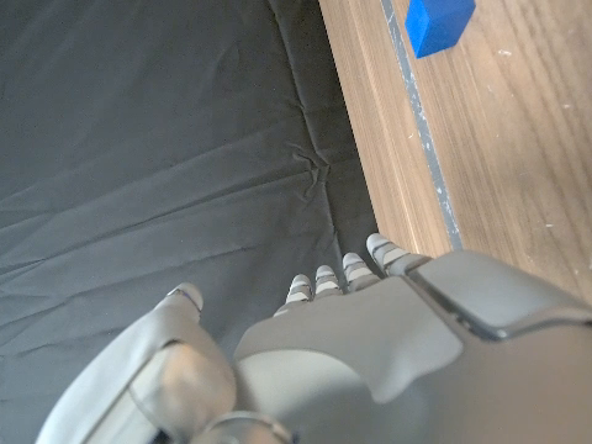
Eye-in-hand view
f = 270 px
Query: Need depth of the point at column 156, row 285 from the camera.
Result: 20.8 inches
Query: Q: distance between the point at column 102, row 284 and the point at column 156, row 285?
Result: 4.5 inches
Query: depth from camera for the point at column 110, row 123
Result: 23.0 inches
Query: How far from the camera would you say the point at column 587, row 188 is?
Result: 4.8 inches
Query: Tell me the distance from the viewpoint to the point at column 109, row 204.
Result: 22.0 inches
